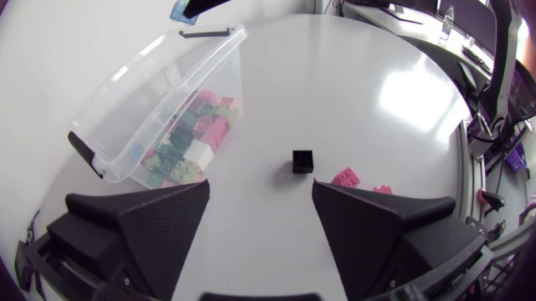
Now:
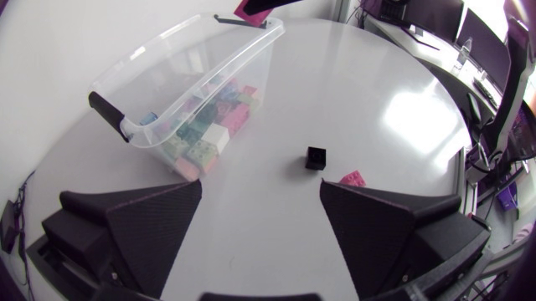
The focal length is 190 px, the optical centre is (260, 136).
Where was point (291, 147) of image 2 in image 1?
[277, 152]
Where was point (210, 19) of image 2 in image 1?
[176, 37]
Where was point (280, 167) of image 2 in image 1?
[268, 176]
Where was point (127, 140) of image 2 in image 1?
[102, 177]
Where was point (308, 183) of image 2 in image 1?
[298, 188]
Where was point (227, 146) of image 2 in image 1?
[211, 162]
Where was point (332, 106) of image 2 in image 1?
[316, 102]
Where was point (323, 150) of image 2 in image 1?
[309, 152]
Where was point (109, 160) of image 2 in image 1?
[104, 190]
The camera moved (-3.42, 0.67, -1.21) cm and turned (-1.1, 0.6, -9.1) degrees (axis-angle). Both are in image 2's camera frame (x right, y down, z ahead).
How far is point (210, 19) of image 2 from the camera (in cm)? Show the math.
In image 1: (176, 37)
Lens distortion: too large to triangulate
Estimated depth ≈ 32.4 cm
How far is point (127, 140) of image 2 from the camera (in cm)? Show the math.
In image 1: (102, 177)
Lens distortion: too large to triangulate
Estimated depth ≈ 14.0 cm
